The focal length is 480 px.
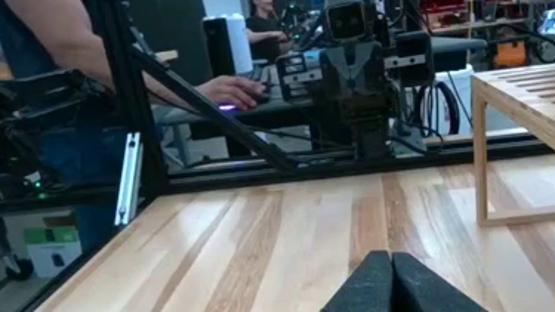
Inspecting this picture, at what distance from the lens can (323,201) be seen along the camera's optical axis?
0.679 meters

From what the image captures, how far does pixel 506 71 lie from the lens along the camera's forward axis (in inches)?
17.61

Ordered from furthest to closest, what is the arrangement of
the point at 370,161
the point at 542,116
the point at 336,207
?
the point at 370,161 > the point at 336,207 > the point at 542,116

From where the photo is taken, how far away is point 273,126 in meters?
1.213

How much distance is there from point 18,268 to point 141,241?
2.495m

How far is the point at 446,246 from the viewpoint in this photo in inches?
19.32

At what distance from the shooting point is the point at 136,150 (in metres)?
0.798

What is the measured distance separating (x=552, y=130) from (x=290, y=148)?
720mm

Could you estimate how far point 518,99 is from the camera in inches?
13.14

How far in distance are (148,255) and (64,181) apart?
38.4cm

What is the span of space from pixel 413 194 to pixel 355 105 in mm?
177

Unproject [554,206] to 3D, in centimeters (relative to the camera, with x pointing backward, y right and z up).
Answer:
(-51.8, 32.1, -5.7)

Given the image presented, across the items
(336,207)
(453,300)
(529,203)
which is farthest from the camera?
(336,207)

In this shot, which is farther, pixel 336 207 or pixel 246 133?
pixel 246 133

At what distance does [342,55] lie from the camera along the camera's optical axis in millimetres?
558

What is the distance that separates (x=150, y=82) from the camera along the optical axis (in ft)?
2.766

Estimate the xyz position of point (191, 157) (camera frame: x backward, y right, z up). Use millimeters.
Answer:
(-990, -165, -5)

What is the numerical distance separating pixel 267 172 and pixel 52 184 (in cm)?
39.7

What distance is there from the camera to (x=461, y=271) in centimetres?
44.0

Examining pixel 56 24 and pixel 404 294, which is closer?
pixel 404 294

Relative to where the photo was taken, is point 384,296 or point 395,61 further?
point 395,61

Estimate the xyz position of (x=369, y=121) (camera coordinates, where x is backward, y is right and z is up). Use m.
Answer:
(-0.749, 0.145, 0.053)

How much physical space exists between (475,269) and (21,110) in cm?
75.6
